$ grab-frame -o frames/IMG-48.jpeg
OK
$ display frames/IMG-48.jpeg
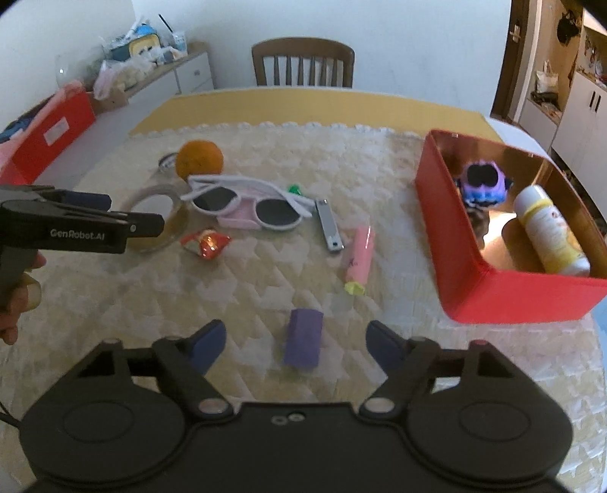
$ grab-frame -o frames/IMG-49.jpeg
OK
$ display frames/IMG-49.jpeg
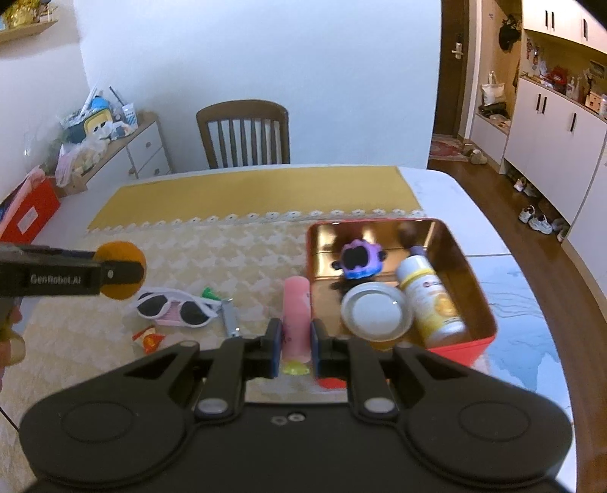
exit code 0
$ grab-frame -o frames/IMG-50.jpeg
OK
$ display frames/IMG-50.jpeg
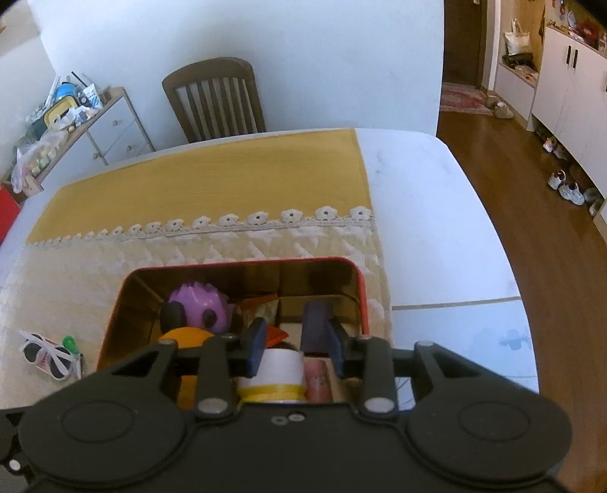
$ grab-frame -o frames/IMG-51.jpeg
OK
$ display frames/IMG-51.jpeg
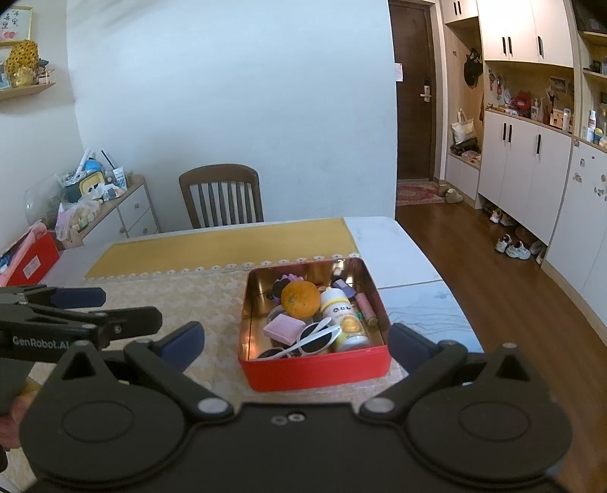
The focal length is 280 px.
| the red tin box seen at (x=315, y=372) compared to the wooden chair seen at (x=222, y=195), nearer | The red tin box |
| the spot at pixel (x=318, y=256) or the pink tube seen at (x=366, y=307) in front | The pink tube seen at (x=366, y=307) |
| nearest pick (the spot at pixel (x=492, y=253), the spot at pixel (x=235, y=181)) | The spot at pixel (x=235, y=181) |
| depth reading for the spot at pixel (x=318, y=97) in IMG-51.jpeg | 112.2 cm |
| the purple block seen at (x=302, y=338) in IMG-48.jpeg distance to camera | 17.2 cm |
